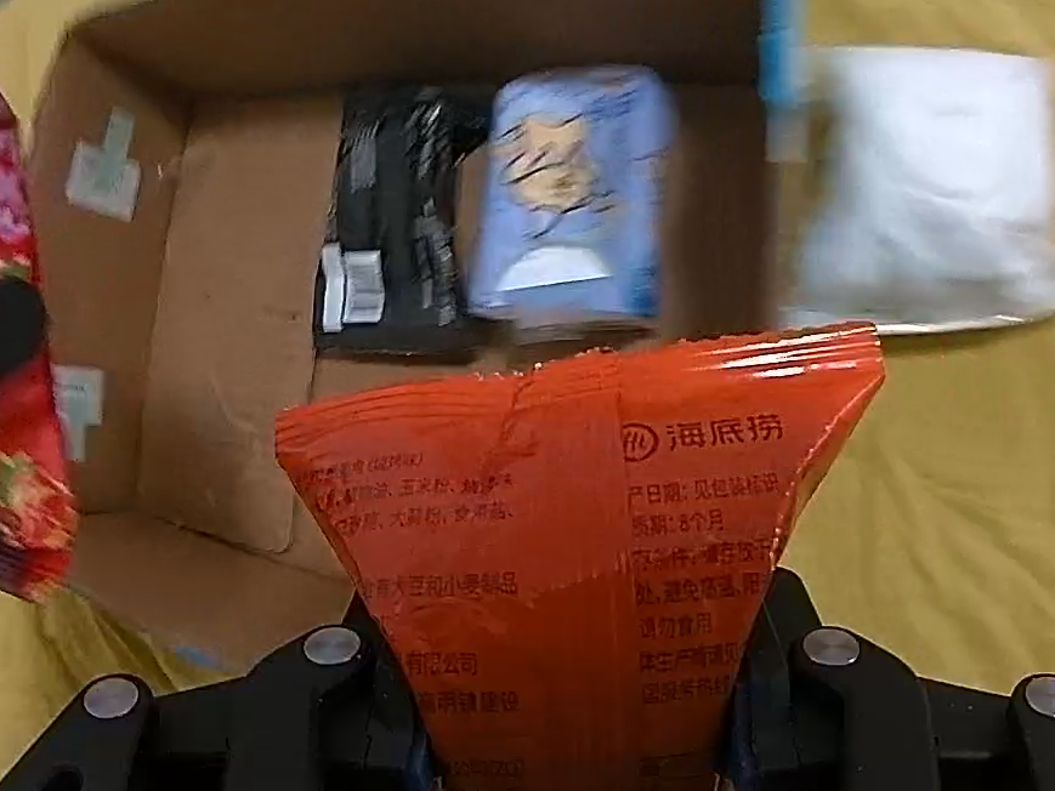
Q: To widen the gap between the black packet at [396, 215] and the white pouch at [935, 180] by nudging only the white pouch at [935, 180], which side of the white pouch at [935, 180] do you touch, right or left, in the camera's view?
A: Left
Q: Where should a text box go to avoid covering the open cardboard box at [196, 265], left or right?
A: Right
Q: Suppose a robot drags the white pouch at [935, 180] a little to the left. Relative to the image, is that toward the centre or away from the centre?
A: Toward the centre
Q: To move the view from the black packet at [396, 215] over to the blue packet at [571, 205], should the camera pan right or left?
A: Right
